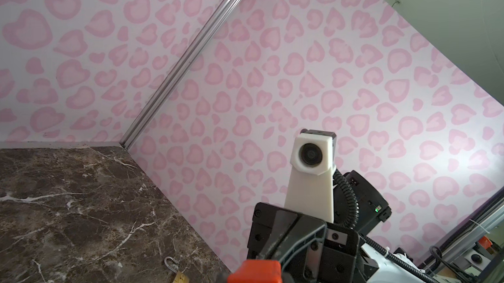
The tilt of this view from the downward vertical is 83 degrees.
